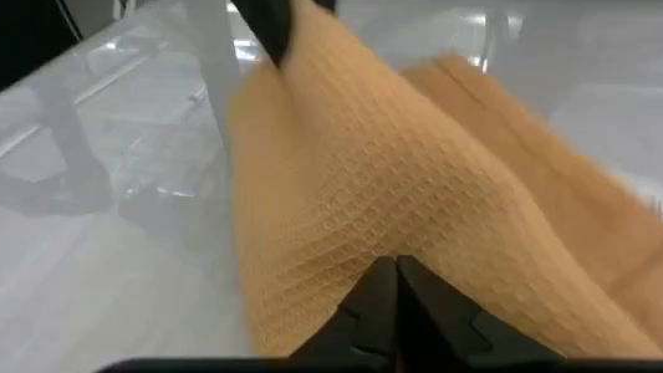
Is it the case that the spot at x=396, y=51 is closer to the camera than the spot at x=615, y=228?
Answer: No
Estimate the distance that separates the spot at x=534, y=124 and the spot at x=147, y=249.
Answer: 17.8 centimetres
Find which of the spot at x=534, y=124 and the spot at x=96, y=128 lies farther from the camera.
Answer: The spot at x=96, y=128
